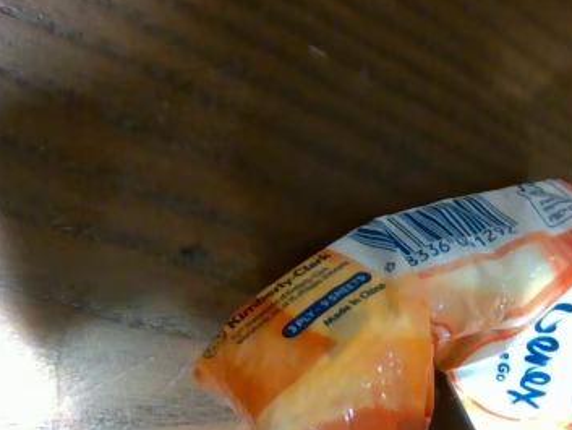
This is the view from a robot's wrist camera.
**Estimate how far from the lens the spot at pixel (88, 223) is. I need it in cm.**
8.1

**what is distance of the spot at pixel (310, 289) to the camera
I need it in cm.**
7.7

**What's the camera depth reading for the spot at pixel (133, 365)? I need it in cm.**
9.4

